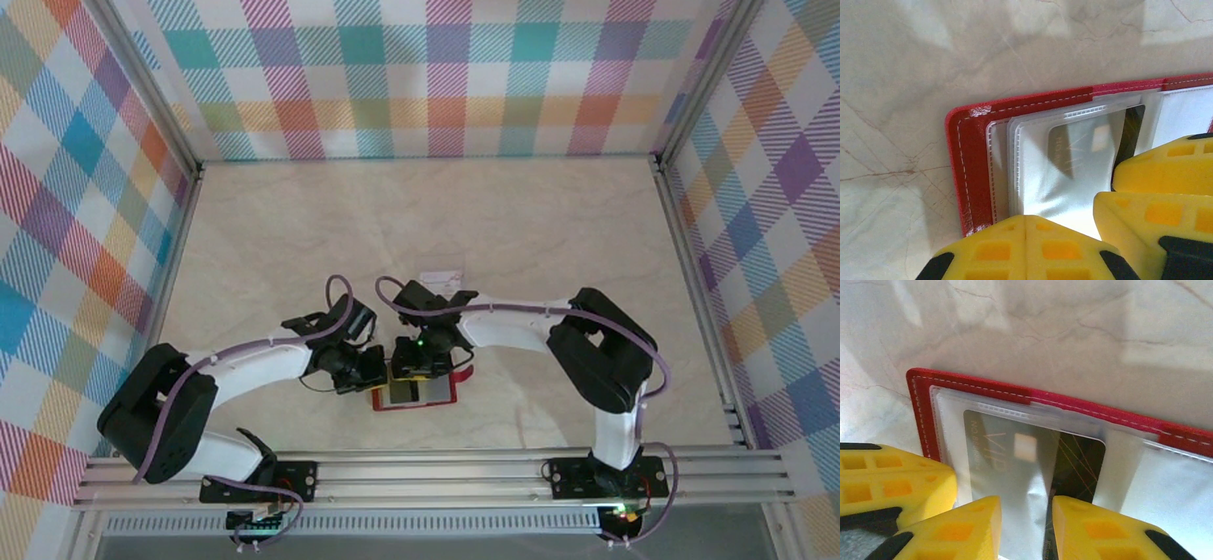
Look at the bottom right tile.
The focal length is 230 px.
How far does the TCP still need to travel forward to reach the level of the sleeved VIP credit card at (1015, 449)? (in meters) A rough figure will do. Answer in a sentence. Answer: Along the gripper's pointing direction, the sleeved VIP credit card at (1015, 449) lies ahead of the fingertips by 0.01 meters.
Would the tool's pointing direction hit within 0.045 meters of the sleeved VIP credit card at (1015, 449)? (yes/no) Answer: yes
